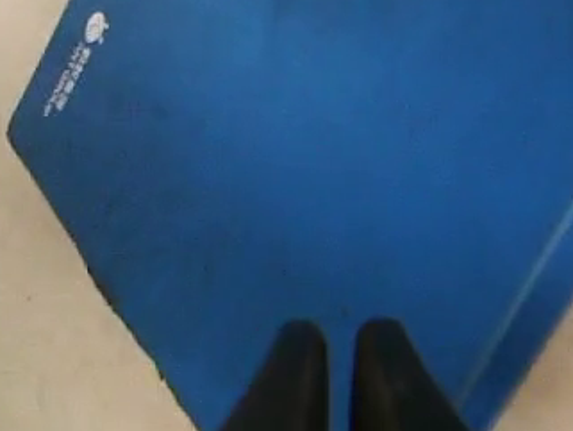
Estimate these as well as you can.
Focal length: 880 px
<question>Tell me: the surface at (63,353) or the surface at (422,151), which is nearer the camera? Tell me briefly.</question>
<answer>The surface at (422,151).</answer>
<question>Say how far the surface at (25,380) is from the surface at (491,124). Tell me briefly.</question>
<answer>0.185 metres</answer>
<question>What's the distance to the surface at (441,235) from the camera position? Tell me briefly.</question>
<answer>0.149 metres from the camera.</answer>
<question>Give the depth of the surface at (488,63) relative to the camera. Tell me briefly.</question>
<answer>Estimated at 0.148 metres.</answer>
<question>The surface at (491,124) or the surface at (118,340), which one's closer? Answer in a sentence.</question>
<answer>I'd say the surface at (491,124).</answer>
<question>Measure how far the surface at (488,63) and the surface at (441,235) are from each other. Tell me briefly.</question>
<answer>Approximately 0.031 metres.</answer>
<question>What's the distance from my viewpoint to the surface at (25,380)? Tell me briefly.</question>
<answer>0.277 metres from the camera.</answer>
